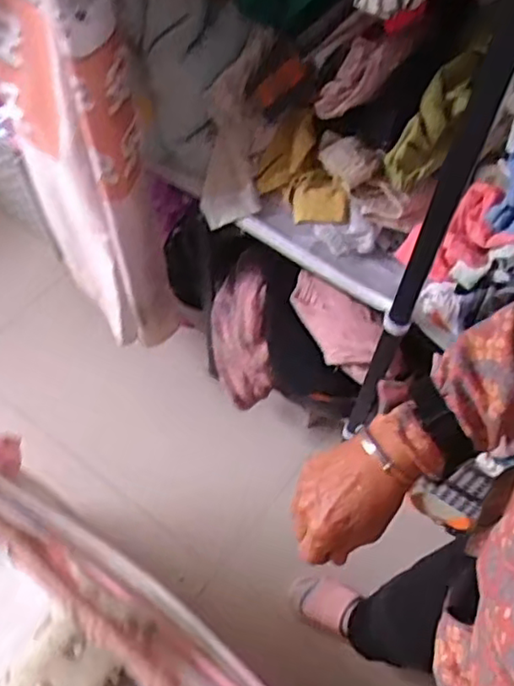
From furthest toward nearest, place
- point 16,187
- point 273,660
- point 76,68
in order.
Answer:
point 16,187 → point 273,660 → point 76,68

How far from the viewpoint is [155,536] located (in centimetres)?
143.9

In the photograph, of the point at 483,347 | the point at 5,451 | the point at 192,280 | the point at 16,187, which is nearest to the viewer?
the point at 483,347

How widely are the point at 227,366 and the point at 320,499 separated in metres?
0.776

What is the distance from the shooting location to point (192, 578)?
1304 mm

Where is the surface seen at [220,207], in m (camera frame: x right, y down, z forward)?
(-0.056, -0.213, 1.031)

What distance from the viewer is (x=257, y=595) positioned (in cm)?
130.4

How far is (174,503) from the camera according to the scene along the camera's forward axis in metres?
1.461

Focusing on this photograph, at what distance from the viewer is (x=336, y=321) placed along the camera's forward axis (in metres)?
1.129

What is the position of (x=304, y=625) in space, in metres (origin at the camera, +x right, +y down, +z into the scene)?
(0.098, 0.582, 1.261)

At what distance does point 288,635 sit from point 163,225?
2.950 ft

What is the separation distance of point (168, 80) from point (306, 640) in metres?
1.050

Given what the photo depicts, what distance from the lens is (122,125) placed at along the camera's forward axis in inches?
37.71

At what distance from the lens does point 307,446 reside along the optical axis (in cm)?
146.9

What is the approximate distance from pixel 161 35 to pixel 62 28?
15.9cm

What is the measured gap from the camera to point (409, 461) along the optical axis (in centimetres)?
47.3

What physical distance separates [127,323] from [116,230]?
0.315 metres

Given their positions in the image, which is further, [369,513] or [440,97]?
[440,97]

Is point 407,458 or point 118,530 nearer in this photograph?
point 407,458

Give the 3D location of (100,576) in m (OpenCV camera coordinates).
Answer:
(-0.216, 0.326, 0.867)

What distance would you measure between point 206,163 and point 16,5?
335 millimetres

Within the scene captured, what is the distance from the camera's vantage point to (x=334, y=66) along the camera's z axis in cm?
91.8

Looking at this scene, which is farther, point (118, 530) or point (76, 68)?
point (118, 530)
